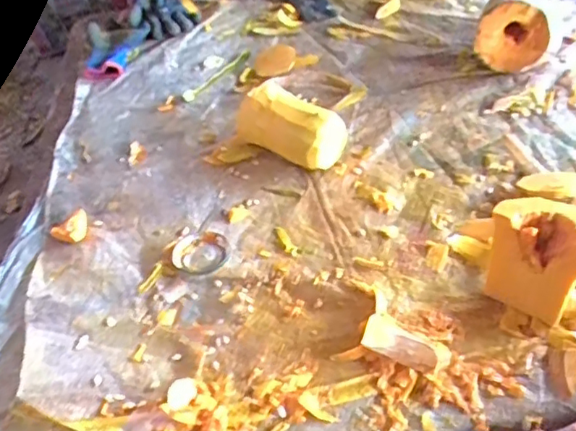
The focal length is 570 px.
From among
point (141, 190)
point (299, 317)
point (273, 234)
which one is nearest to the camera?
point (299, 317)

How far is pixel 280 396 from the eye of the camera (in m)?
0.533

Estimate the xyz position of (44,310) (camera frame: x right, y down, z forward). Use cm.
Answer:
(-26.6, 10.4, 62.2)

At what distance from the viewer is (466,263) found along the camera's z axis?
62.9cm

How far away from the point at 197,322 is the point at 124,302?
0.093m

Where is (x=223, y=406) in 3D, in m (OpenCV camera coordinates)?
(-0.060, 0.177, 0.529)

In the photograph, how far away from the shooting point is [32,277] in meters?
0.665

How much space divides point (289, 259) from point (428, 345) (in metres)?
0.184

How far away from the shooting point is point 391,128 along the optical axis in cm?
80.3

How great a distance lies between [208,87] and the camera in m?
0.912

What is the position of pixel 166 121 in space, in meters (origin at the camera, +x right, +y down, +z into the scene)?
(-0.181, -0.139, 0.845)

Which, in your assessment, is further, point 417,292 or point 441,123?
point 441,123

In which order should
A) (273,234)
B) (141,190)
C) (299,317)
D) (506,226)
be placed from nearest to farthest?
1. (506,226)
2. (299,317)
3. (273,234)
4. (141,190)

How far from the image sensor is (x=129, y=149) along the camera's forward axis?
31.96 inches

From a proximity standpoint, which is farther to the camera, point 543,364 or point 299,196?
point 299,196

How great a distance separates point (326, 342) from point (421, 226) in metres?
0.194

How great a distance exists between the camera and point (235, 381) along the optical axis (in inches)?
21.84

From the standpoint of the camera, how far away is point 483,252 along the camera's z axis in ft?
2.057

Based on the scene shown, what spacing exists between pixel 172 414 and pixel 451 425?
251mm

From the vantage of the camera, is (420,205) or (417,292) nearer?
(417,292)

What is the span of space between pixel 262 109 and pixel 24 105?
3.275 feet

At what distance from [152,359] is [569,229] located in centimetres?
41.6

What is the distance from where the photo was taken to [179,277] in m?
0.643
